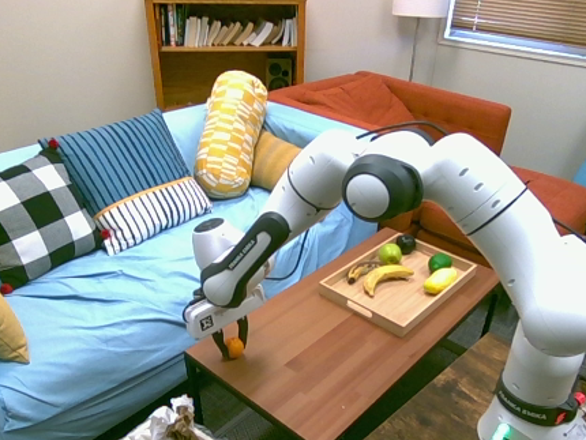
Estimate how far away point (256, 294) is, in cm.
127.7
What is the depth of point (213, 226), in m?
1.11
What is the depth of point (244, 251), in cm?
98.8
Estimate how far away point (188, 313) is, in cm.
118.6
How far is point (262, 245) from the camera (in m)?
0.97
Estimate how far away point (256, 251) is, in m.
0.98
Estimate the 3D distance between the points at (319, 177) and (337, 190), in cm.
3.7
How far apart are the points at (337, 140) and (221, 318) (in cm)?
52.7
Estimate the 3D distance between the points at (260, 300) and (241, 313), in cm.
5.8
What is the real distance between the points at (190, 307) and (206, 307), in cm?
3.6
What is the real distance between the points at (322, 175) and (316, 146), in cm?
4.8
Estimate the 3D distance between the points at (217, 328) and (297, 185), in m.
0.45
